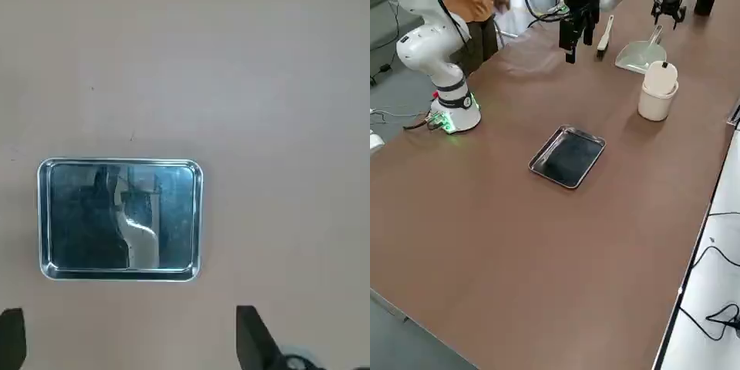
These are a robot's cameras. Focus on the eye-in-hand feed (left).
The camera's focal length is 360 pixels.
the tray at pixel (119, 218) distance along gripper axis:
43.5 centimeters
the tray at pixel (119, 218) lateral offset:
Left 4.8 centimeters
